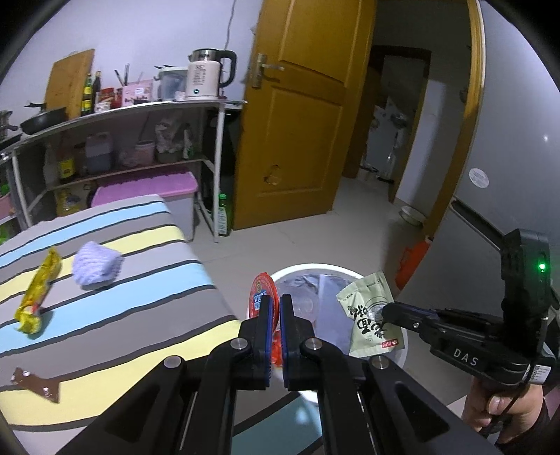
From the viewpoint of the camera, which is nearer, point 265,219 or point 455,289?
point 455,289

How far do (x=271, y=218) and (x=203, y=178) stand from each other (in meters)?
0.50

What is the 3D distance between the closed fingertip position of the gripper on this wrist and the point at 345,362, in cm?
7.1

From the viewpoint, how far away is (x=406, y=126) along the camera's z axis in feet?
8.96

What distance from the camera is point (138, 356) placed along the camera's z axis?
0.503 feet

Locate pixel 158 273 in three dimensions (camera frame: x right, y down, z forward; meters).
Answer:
(-0.152, 0.037, 0.242)

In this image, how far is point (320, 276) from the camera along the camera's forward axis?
37.8 cm

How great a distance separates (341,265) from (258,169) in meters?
0.70

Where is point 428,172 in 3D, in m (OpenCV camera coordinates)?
(1.615, -0.777, 1.792)

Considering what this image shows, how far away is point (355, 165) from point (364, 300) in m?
2.91

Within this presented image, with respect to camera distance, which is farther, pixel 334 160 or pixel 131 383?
pixel 334 160

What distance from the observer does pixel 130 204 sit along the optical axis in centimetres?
35.9

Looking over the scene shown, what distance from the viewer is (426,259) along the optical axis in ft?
1.76

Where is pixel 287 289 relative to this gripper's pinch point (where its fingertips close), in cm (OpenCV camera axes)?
(1.7, 4.4, 23.6)

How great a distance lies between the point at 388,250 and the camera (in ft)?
4.58

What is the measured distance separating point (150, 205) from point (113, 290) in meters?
0.22

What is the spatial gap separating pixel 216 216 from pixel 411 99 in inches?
134.08

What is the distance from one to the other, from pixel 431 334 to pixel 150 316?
25.9 centimetres

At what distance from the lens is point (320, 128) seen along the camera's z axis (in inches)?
45.41

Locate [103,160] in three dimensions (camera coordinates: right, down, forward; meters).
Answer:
(-0.896, -0.435, 0.772)

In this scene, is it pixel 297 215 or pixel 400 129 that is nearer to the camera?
pixel 297 215

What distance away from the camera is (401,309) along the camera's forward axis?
162 millimetres

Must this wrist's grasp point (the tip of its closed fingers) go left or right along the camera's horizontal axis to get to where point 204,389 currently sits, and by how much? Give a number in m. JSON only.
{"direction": "left", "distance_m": 0.021}

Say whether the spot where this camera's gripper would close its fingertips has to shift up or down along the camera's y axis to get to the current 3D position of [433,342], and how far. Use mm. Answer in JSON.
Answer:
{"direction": "down", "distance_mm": 34}

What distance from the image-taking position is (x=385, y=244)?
4.801 ft

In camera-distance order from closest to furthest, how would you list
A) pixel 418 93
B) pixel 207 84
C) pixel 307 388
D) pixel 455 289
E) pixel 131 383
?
pixel 307 388 < pixel 131 383 < pixel 455 289 < pixel 207 84 < pixel 418 93

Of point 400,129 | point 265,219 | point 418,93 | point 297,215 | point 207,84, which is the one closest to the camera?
point 207,84
